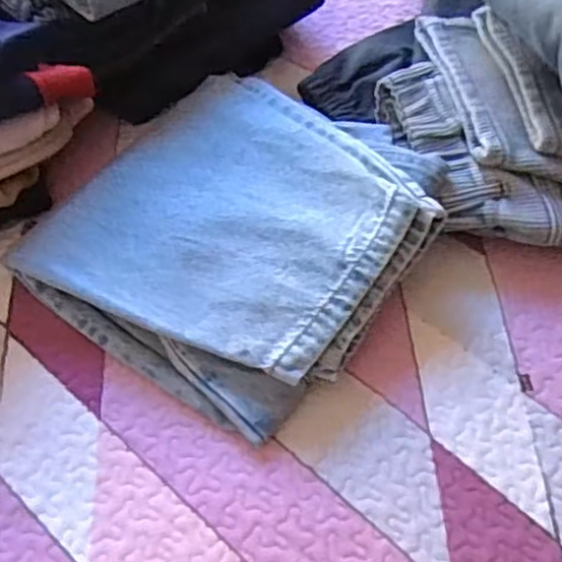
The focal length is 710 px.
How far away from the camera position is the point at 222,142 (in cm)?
55.8

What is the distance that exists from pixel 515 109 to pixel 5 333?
422 mm

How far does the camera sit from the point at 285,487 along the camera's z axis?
45.5 centimetres

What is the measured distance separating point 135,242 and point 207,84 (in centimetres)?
18.2

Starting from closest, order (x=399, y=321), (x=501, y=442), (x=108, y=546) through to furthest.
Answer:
(x=108, y=546)
(x=501, y=442)
(x=399, y=321)

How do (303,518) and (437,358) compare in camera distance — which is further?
(437,358)

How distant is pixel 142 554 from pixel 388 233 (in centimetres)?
26.0

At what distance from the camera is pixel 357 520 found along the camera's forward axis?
17.54 inches

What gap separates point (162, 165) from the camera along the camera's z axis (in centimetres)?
55.1

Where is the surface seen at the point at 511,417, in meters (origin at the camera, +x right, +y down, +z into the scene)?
(0.158, 0.094, 0.489)

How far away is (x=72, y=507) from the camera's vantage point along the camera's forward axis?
1.475 ft

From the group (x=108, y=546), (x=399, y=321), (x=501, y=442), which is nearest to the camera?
(x=108, y=546)

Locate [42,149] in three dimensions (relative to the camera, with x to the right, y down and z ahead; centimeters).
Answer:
(-18.1, -10.0, 54.0)

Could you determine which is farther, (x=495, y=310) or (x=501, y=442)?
(x=495, y=310)

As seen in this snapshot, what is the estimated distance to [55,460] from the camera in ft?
1.535

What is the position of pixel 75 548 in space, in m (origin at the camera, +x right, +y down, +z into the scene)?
(-0.127, 0.165, 0.434)

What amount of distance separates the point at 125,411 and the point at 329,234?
18.6cm

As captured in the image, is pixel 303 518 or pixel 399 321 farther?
pixel 399 321

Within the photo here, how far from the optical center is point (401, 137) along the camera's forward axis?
1.842 feet

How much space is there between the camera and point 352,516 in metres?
0.447

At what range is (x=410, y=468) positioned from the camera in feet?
1.517

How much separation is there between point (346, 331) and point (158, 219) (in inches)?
6.29
